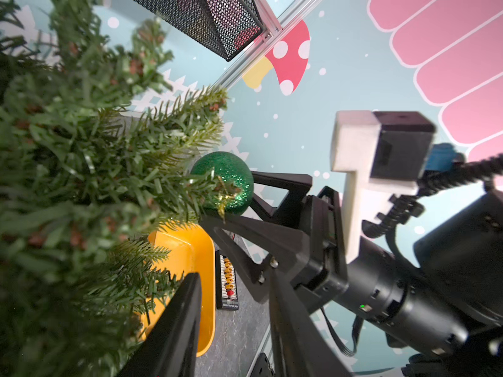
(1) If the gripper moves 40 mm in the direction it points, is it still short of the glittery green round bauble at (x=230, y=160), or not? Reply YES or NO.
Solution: YES
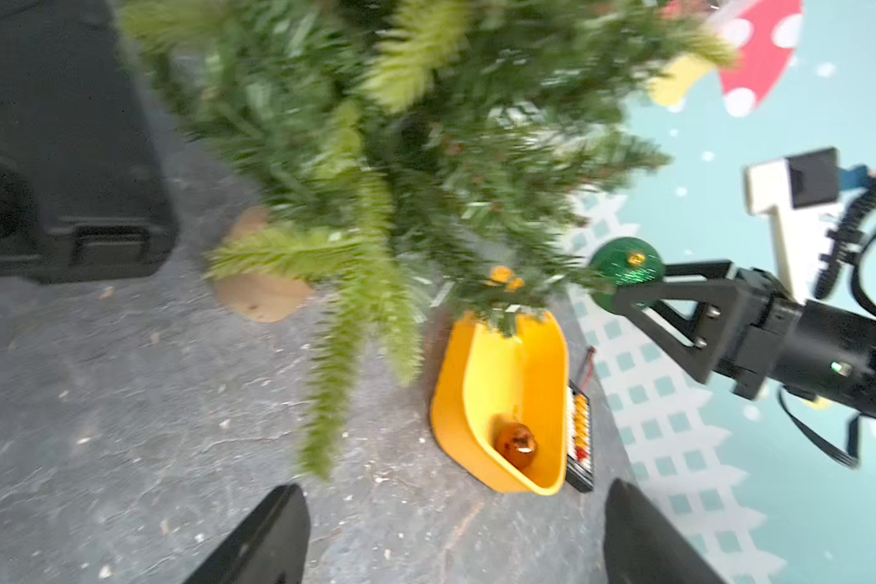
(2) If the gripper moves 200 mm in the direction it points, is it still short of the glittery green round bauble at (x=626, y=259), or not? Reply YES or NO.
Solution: YES
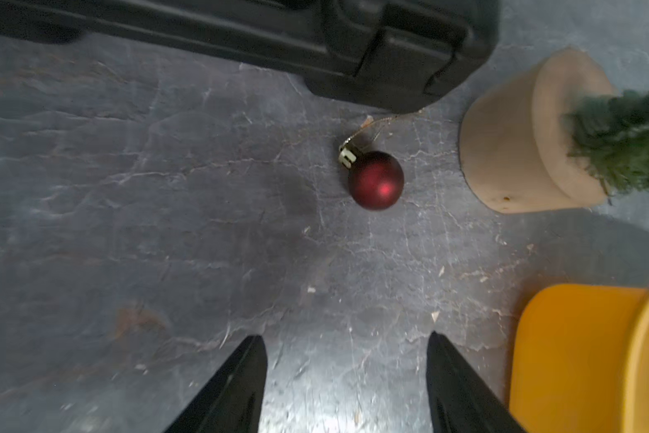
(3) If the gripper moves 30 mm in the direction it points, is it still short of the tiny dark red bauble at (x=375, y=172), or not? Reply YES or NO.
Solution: YES
